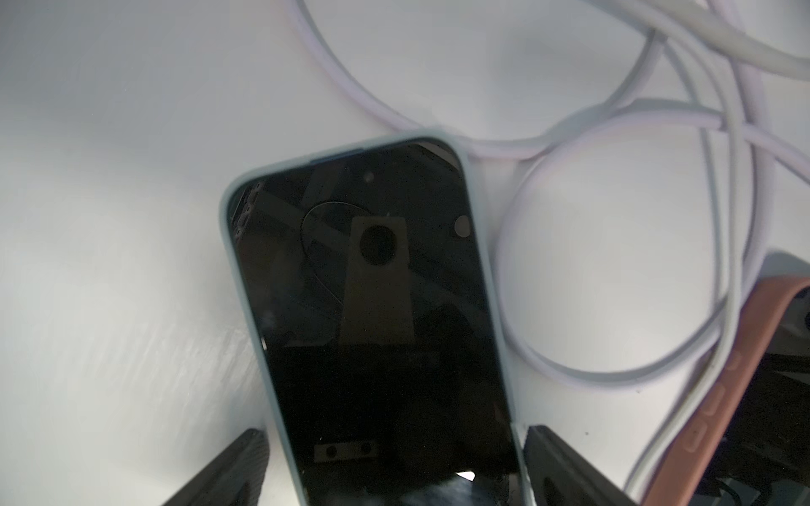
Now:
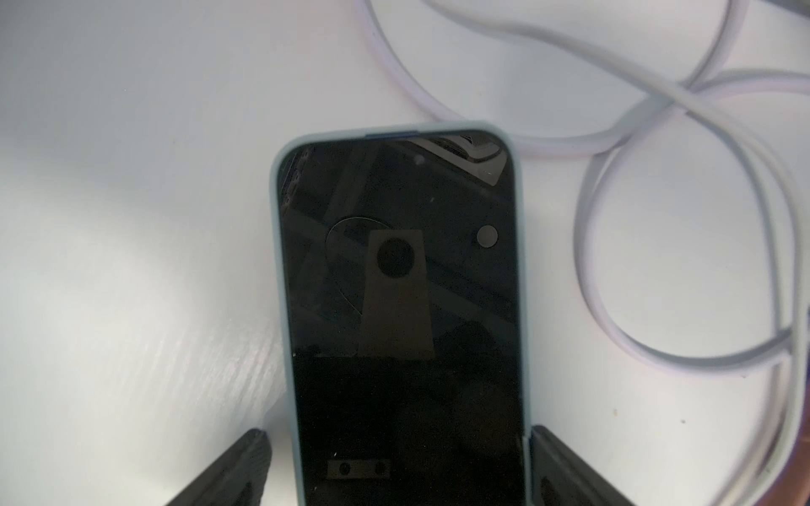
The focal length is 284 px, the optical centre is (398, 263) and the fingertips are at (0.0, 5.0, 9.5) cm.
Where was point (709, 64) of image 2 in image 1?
[626, 91]
